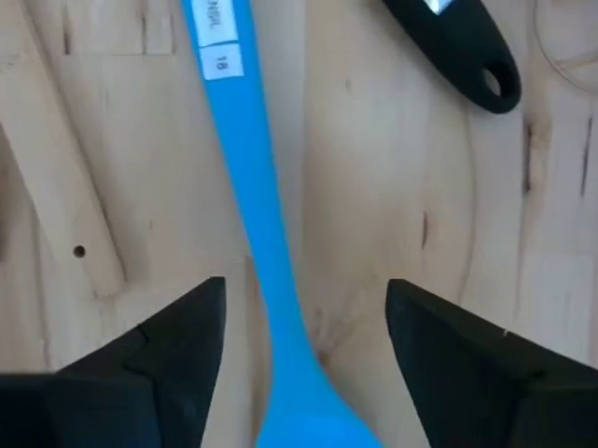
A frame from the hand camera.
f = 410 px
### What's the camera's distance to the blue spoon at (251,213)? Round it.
0.13m

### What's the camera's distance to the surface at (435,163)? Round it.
0.15m

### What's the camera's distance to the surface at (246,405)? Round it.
0.16m

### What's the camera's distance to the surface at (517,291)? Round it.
0.16m

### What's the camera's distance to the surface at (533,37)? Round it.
0.15m

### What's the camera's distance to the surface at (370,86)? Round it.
0.14m

